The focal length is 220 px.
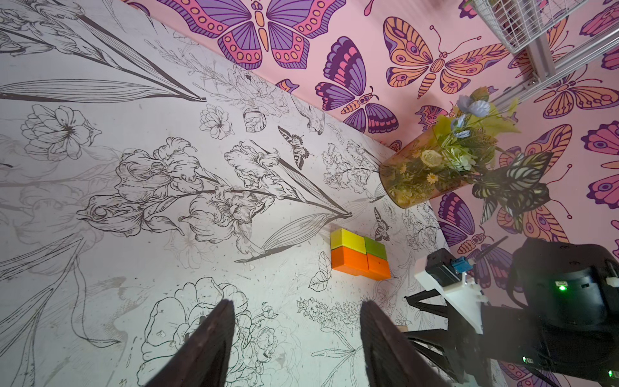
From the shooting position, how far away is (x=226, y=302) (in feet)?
0.31

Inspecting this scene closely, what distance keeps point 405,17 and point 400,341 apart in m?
0.58

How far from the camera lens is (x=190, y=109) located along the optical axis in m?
0.33

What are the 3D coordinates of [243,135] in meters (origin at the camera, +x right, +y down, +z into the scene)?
(-0.096, -0.088, 0.374)

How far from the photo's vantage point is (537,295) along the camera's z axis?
8.75 inches

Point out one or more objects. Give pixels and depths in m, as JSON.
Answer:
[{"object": "yellow brick", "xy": [346, 239], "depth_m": 0.373}]

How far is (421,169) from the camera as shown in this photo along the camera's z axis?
543 millimetres

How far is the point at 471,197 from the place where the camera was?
0.73 metres

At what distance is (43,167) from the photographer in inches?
7.98

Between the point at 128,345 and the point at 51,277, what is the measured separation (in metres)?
0.08

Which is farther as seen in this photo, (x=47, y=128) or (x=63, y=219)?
(x=47, y=128)

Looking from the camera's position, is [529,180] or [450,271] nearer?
[450,271]

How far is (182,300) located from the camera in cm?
22.3

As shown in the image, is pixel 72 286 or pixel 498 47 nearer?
pixel 72 286

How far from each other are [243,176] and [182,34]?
304 mm

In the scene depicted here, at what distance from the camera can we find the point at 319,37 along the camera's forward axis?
1.516 ft

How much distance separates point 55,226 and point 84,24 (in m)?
0.27

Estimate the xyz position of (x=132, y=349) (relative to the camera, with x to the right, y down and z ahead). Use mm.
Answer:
(-143, 129, 187)
